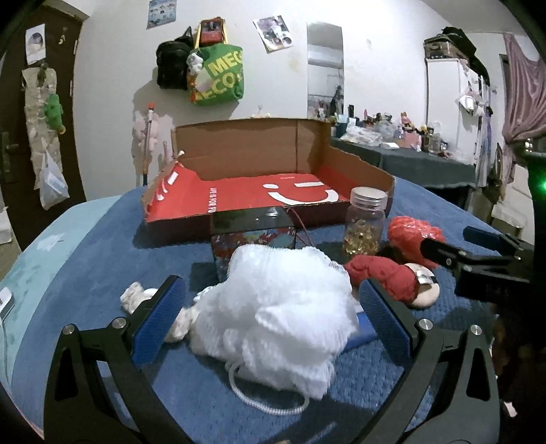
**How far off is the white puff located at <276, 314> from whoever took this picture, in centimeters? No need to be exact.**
Roughly 9 cm from the viewpoint.

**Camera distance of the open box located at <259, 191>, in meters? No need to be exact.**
Close to 0.39 m.

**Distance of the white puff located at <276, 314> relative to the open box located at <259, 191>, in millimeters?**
Straight line: 323 mm.

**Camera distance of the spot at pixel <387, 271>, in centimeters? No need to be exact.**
The camera is 15 cm from the spot at pixel <387, 271>.

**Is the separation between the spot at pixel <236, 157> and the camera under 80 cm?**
Yes

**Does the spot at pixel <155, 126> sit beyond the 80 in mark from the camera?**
No

